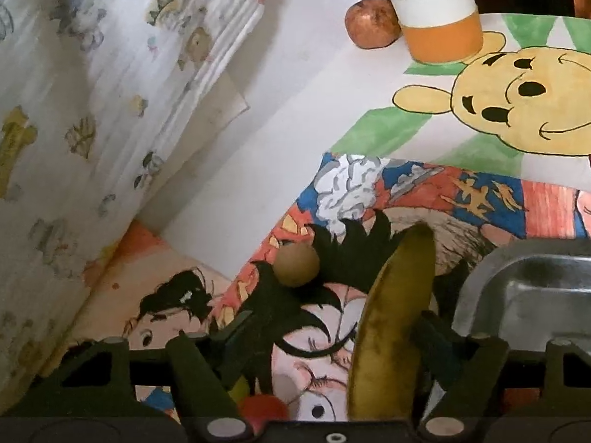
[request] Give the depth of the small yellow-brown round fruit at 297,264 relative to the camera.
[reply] It's roughly 21.7cm from the lens.
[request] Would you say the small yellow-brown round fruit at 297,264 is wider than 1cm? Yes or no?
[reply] yes
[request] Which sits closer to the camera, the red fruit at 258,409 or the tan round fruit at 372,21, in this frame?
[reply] The red fruit is nearer.
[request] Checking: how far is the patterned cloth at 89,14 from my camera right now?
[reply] Estimated at 21.1cm.
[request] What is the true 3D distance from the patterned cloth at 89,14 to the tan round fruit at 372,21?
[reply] approx 29.0cm
